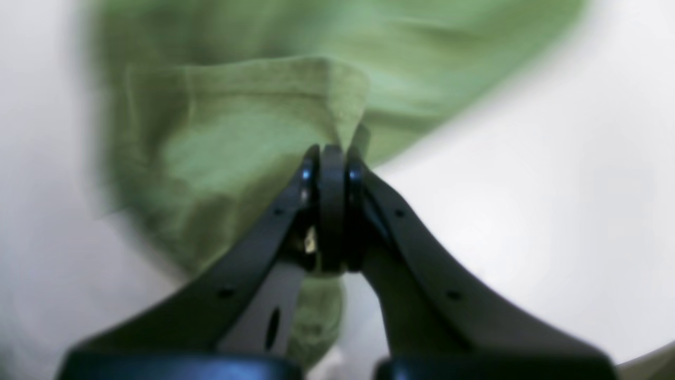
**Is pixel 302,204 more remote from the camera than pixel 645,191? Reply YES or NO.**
NO.

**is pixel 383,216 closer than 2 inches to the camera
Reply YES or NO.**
NO.

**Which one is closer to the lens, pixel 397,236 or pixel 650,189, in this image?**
Pixel 397,236.

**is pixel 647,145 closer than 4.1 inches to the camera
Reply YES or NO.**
NO.

